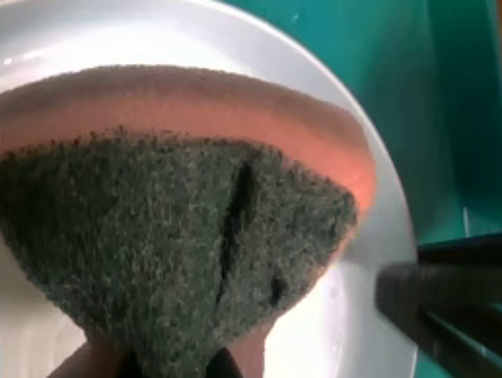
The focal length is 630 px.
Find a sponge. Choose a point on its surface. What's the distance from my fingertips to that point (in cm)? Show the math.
Where the fingertips would meet: pixel (170, 377), depth: about 9.5 cm
Sponge: pixel (176, 182), depth: about 8.3 cm
Forward = object depth - fingertip depth = 8.3 - 9.5 = -1.2 cm
Right of the fingertips: about 0.1 cm
Down from the fingertips: about -3.0 cm
Total distance = sqrt(forward^2 + right^2 + down^2) = sqrt((-1.2)^2 + 0.1^2 + (-3.0)^2) = 3.2 cm
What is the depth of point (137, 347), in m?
0.084
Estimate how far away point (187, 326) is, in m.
0.084
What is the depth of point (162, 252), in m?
0.084
